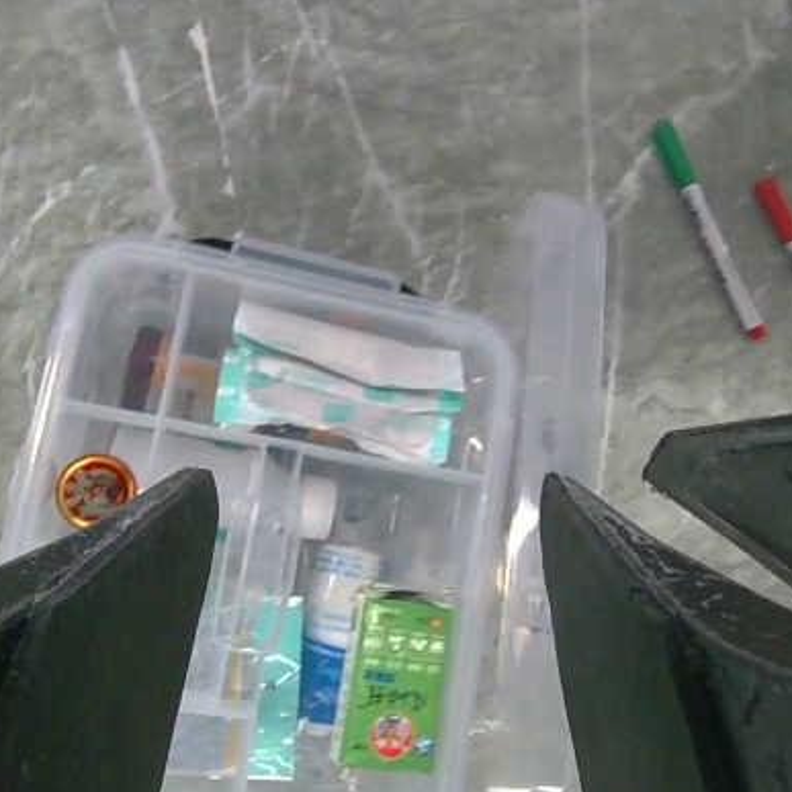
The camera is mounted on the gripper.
1. tcp to the green box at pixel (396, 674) along the approach axis, how far
0.021m.
2. What left-right shift would put the TCP in line with the green box?
Left by 0.006m.
